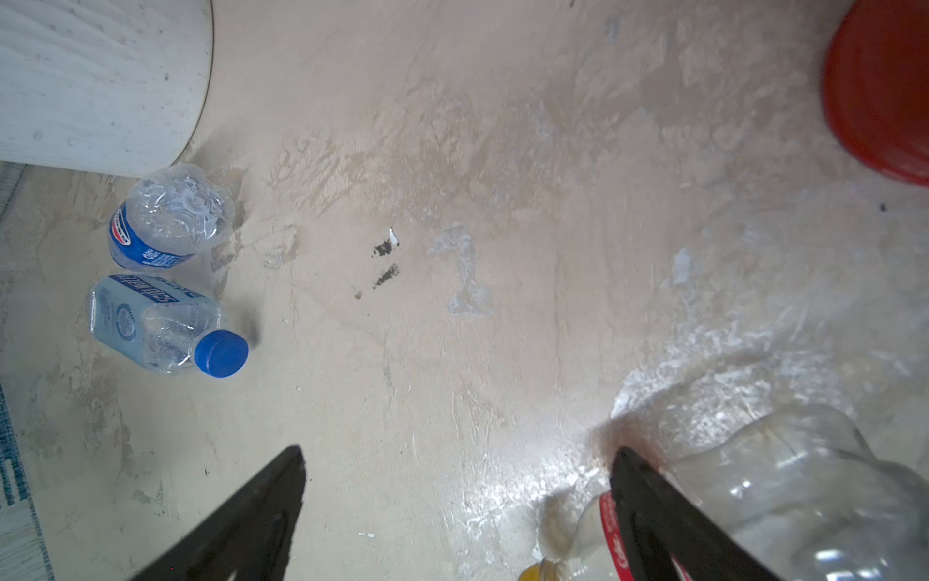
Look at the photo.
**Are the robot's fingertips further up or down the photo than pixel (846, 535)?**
In the photo, the robot's fingertips appear further up.

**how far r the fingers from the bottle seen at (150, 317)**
The bottle seen at (150, 317) is 11 inches away.

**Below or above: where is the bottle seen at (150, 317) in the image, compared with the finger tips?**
The bottle seen at (150, 317) appears above the finger tips in the image.

